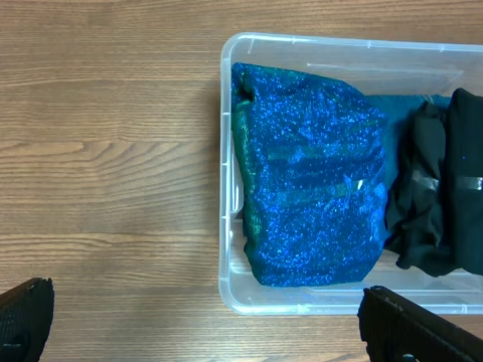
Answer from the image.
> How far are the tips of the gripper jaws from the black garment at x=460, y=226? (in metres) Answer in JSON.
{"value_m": 0.358}
